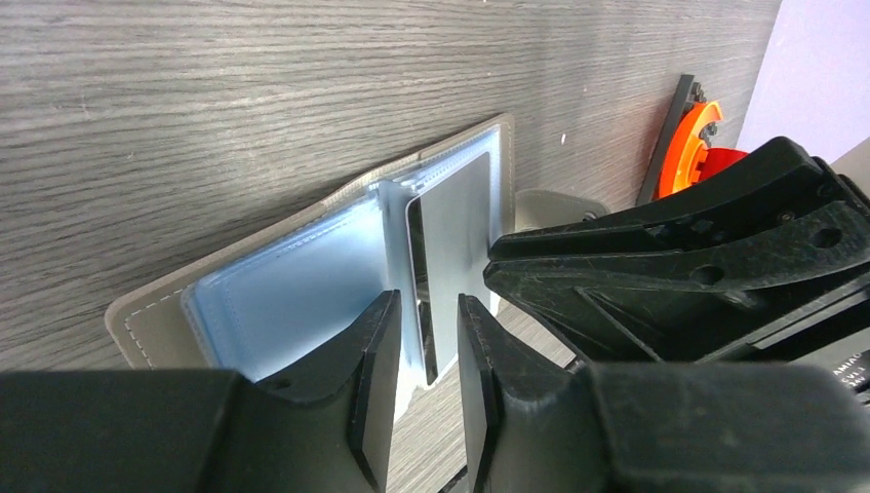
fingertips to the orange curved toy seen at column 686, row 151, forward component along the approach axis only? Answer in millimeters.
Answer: 183 mm.
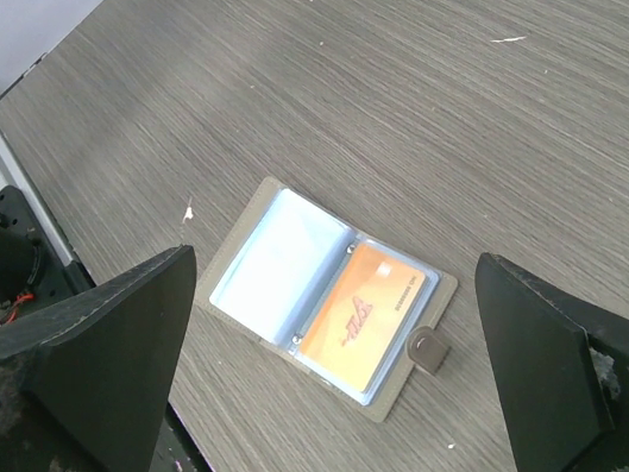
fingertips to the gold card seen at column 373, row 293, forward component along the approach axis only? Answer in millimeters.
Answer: 91 mm.
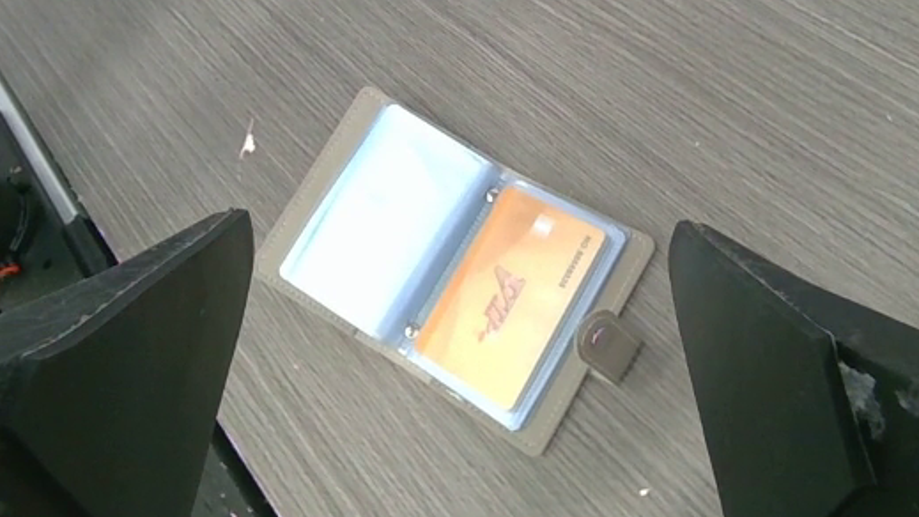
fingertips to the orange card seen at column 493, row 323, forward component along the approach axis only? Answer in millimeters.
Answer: 71 mm.
